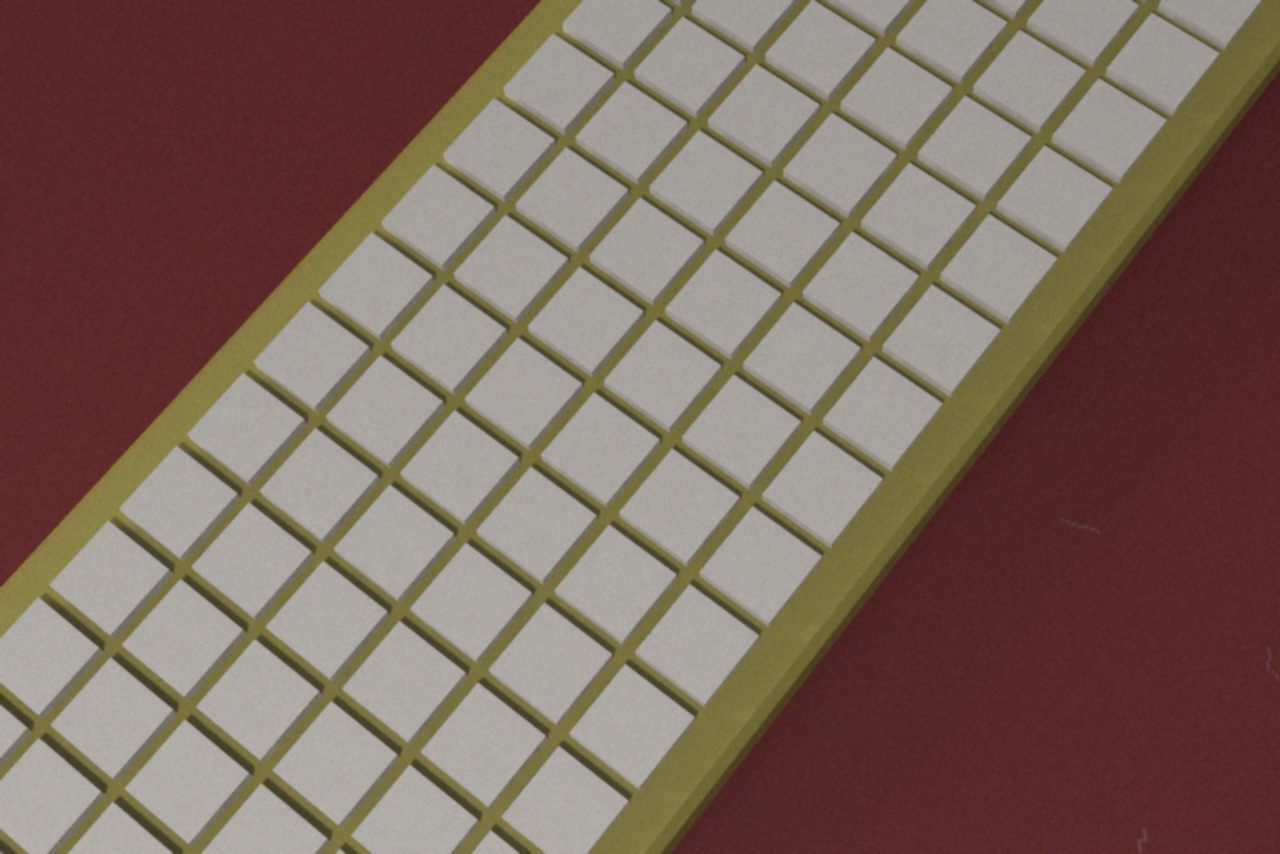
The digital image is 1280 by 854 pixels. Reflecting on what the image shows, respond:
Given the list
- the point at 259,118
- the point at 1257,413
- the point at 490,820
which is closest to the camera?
the point at 490,820

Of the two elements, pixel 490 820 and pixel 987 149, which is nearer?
pixel 490 820

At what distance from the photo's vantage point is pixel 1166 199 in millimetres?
399

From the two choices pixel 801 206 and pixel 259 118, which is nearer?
pixel 801 206

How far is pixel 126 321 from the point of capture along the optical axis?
0.417m

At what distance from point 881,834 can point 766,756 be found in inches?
1.00

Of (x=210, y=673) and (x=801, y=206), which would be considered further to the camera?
(x=801, y=206)

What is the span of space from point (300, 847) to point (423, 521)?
0.208 feet

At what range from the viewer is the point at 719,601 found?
1.224ft

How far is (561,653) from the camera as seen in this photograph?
0.368 m

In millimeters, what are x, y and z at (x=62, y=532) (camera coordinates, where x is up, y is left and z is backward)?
(-20, 110, -386)

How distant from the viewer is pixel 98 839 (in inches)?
14.20

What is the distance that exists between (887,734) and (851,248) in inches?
3.69

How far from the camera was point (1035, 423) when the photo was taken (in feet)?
1.303

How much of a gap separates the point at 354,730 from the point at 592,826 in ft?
0.153

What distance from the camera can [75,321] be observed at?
0.418m

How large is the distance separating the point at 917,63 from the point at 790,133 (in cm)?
3.1

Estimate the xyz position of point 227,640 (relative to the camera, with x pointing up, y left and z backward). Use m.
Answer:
(-0.039, 0.076, -0.373)

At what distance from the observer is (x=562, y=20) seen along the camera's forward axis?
1.381 feet

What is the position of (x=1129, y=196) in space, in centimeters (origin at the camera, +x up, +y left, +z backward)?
(4.5, -9.6, -39.8)

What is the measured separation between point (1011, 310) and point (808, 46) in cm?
7.0

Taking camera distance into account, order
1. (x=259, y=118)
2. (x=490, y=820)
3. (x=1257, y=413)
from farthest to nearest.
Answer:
1. (x=259, y=118)
2. (x=1257, y=413)
3. (x=490, y=820)

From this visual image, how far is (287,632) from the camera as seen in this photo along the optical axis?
373 mm
